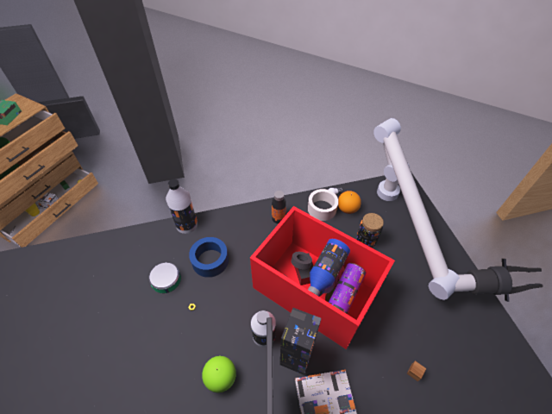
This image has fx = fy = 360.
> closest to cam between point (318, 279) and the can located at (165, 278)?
point (318, 279)
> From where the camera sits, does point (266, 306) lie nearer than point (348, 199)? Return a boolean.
true
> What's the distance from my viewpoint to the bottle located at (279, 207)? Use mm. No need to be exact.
1101
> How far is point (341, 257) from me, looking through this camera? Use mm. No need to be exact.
897
